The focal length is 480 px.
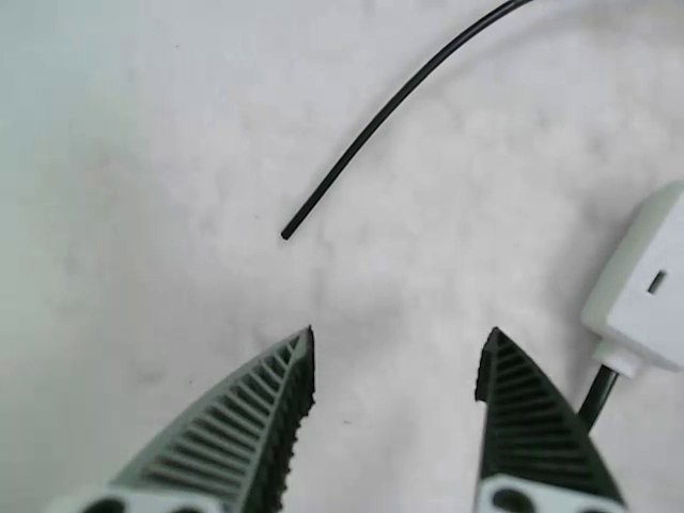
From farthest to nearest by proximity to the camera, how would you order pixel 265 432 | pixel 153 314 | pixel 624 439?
pixel 153 314 → pixel 624 439 → pixel 265 432

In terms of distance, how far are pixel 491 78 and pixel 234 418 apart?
11.9 centimetres

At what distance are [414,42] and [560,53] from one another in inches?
1.68

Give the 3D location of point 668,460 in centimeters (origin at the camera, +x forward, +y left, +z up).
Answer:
(13.5, -9.5, -5.9)

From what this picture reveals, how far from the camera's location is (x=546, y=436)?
9.4 cm

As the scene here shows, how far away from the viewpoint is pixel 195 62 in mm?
163

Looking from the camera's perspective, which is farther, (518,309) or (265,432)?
(518,309)

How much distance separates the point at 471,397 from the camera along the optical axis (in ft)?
0.470

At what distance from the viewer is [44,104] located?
172 millimetres

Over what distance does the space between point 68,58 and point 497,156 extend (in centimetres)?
14.9

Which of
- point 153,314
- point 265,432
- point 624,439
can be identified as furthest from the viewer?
point 153,314

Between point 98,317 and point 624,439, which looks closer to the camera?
point 624,439

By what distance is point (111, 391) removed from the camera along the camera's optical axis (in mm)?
161

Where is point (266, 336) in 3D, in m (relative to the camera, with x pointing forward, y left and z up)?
(0.154, 0.020, -0.027)

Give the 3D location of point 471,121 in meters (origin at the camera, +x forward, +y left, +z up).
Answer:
(0.147, -0.042, 0.039)

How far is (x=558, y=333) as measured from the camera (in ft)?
0.461

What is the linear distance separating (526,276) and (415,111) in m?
0.060

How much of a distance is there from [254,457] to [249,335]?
0.069m

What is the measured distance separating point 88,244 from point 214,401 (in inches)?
3.74

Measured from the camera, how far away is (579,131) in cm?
14.2

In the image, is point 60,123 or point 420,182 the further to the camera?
point 60,123

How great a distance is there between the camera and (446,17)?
14.8 cm

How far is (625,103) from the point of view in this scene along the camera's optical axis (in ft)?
0.459
